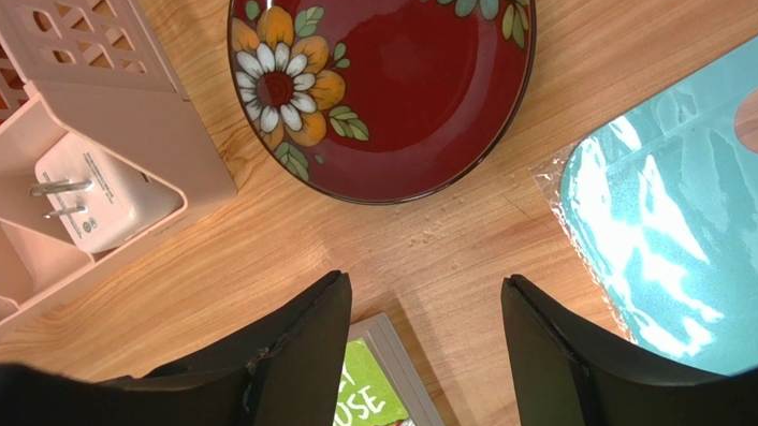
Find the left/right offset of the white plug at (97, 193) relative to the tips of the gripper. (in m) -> Left: 0.166 m
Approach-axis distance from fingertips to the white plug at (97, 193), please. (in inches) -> Approx. 3.1 in
